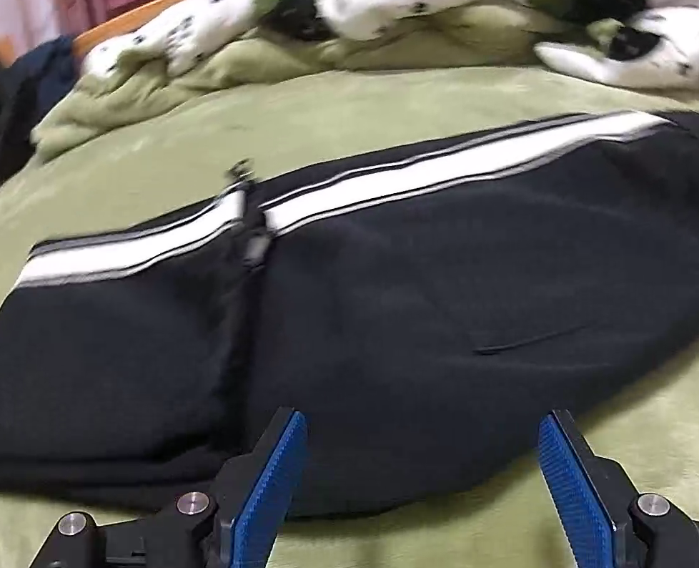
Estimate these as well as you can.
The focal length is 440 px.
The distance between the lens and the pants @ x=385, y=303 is 242 millimetres.
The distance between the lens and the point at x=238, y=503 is 77 millimetres.
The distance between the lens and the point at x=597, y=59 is 546 millimetres.
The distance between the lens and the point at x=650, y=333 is 177 millimetres.
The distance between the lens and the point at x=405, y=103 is 548 millimetres.
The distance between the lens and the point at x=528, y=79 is 577 millimetres.
